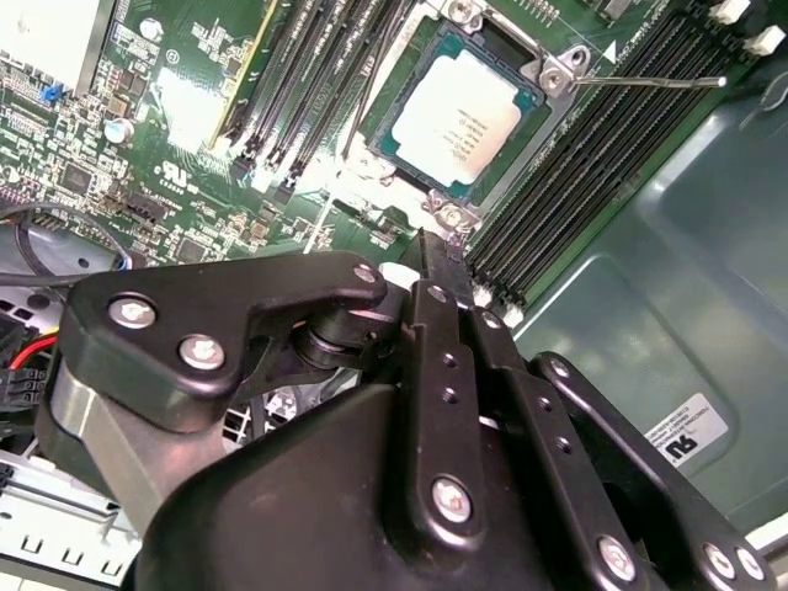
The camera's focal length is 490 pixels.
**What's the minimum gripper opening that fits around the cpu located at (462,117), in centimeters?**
Close to 4.4 cm.

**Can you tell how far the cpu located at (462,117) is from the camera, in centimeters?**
19.9 cm or so.

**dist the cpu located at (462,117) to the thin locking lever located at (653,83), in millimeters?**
It comes to 78 mm.

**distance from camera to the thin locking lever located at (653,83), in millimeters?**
Close to 195 mm.

